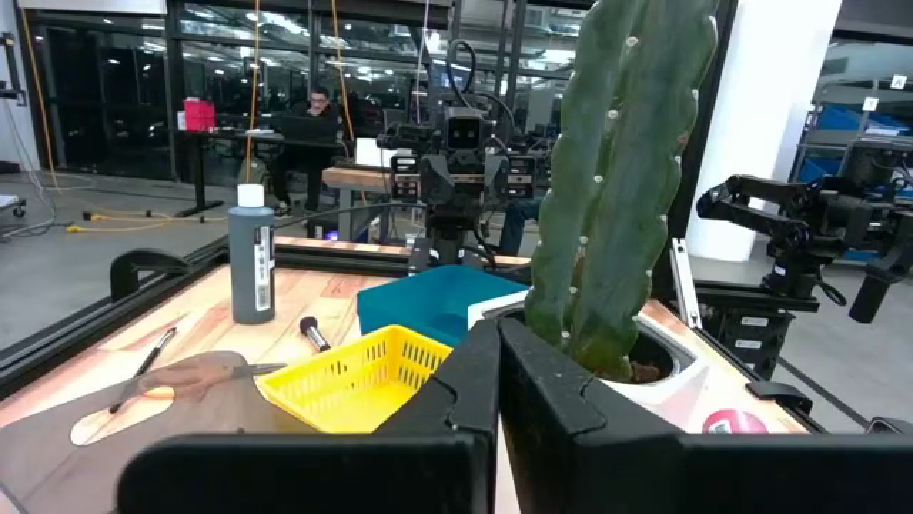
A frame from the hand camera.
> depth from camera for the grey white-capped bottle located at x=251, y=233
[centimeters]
Around 53.3 cm.
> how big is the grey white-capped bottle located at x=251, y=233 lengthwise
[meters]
Around 0.164 m.
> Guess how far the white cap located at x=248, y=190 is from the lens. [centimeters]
Around 53.5 cm.
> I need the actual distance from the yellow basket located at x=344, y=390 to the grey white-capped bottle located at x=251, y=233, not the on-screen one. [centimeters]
Around 23.6 cm.
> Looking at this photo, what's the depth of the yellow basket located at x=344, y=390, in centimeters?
Around 41.1 cm.
